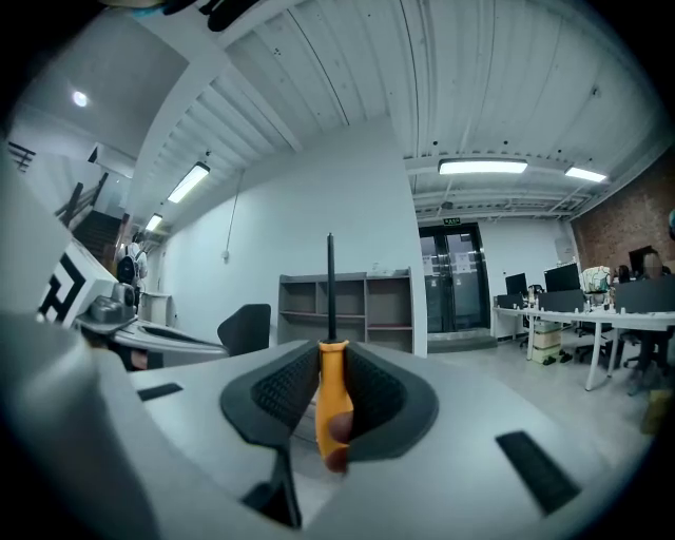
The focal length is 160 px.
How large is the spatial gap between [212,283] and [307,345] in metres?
2.217

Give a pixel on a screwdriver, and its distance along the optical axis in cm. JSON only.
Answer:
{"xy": [333, 406], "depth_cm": 9.3}

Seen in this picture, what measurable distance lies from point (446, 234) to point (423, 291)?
3150 millimetres

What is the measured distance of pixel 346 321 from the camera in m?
1.015

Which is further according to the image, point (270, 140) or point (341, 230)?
point (270, 140)

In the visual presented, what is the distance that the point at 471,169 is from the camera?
1.258m

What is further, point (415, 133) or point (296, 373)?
point (415, 133)

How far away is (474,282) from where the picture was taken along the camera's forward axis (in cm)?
276.8

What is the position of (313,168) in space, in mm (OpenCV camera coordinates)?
(-216, -940, 1371)

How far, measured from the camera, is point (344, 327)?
101.8 cm

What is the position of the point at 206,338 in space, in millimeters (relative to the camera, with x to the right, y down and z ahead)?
(-1680, 929, 1602)

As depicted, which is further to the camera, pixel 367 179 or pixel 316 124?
pixel 316 124

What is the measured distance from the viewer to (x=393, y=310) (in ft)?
3.005

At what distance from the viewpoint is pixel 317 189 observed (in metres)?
1.295

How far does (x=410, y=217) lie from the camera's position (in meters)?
0.971

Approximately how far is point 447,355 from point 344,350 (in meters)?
3.270

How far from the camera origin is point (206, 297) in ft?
5.590

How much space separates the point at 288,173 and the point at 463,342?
400.0cm
